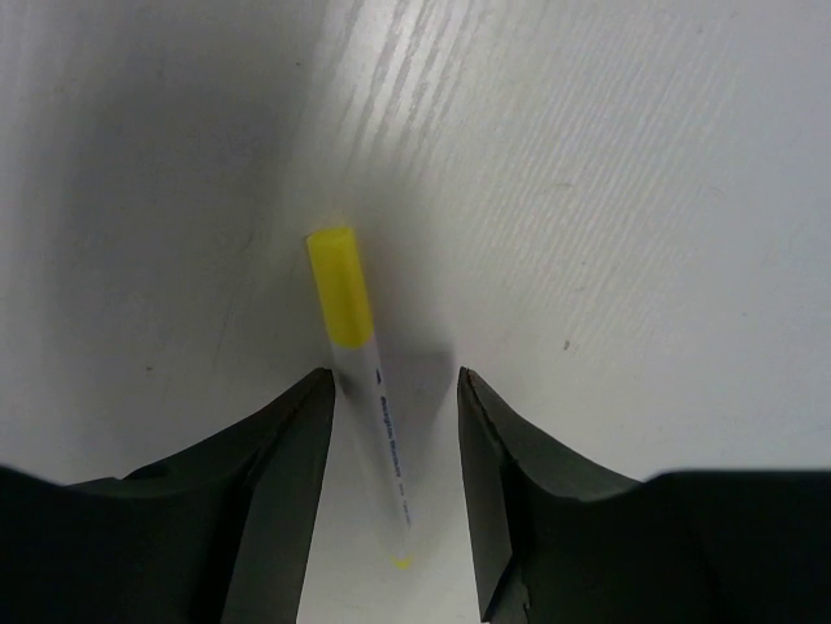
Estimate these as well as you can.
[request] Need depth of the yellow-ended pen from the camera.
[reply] approximately 0.13 metres
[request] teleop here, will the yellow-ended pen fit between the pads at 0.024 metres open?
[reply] yes
